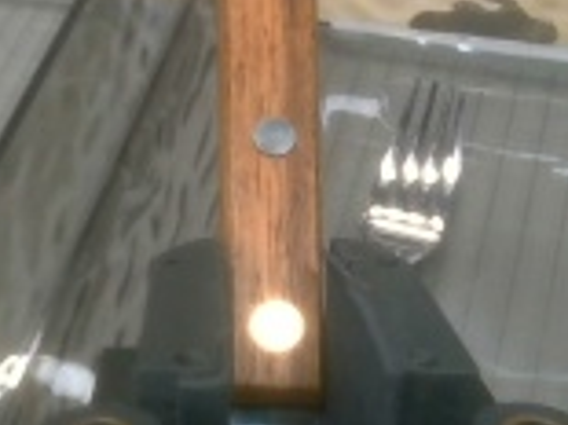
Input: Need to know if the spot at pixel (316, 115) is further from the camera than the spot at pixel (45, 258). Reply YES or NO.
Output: NO
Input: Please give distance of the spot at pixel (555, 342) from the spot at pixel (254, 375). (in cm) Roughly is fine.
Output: 16 cm
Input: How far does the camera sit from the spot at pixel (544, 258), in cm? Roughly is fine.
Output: 24 cm
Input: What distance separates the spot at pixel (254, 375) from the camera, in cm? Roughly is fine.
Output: 9 cm
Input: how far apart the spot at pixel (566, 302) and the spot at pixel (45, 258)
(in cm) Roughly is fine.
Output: 14 cm
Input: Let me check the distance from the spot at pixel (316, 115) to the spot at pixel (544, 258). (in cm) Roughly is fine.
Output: 16 cm
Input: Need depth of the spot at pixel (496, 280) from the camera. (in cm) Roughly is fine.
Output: 24 cm
